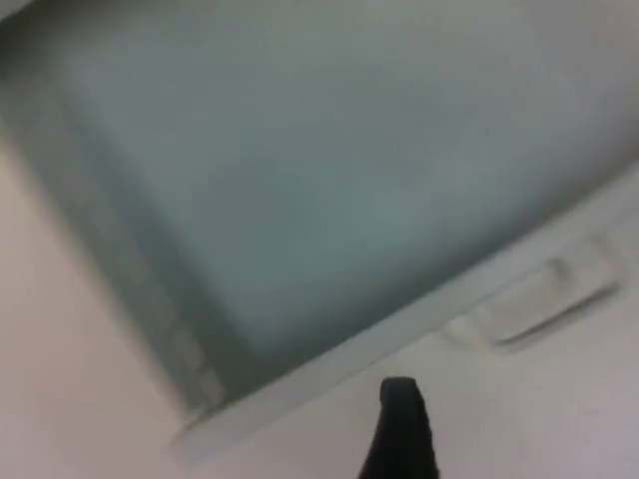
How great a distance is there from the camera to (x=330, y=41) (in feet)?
1.055

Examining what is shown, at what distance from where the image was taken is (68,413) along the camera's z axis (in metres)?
0.302

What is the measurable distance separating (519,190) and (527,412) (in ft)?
0.340

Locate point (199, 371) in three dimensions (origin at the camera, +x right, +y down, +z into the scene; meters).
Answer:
(-0.060, 0.058, 0.296)

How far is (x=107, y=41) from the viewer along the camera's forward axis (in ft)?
0.985

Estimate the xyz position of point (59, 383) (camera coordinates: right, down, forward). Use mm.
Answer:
(-131, 66, 306)

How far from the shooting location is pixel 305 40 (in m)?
0.322

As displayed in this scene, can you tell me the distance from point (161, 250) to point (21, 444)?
115mm

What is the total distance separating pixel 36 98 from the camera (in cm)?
30.6

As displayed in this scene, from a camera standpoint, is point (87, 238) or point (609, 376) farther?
point (87, 238)

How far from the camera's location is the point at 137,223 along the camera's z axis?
0.317 m

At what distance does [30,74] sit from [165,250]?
0.349ft

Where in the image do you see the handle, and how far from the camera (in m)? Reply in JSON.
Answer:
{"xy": [544, 299], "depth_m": 0.285}

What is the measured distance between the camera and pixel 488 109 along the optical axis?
0.305m

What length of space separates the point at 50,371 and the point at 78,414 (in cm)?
2.6

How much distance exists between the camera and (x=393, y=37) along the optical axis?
318 millimetres

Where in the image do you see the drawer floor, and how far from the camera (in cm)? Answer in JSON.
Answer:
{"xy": [329, 180], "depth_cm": 30.8}
